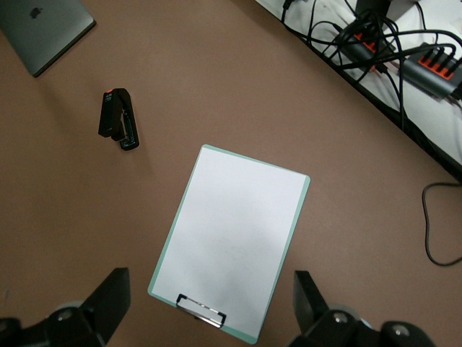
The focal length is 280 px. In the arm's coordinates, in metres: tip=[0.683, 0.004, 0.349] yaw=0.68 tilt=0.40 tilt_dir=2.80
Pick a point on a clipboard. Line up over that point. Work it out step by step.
Clipboard: pixel (231, 243)
Where the gripper would land: (267, 249)
Error right in the picture ≈ -0.067 m
Error up in the picture ≈ 0.011 m
Picture right, in the arm's axes = (cos(yaw), sin(yaw)) = (cos(0.68), sin(0.68)) = (0.778, 0.629)
Picture up, in the arm's axes = (-sin(yaw), cos(yaw)) = (-0.629, 0.778)
Move = error right · picture right + error up · picture up = -0.067 · (0.778, 0.629) + 0.011 · (-0.629, 0.778) = (-0.059, -0.034) m
Target = tip + move = (0.683, 0.004) + (-0.059, -0.034) = (0.624, -0.030) m
Distance to move = √((-0.059)² + (-0.034)²) = 0.068 m
Lined up before moving (within 0.02 m)? 0.068 ≥ 0.02, so no
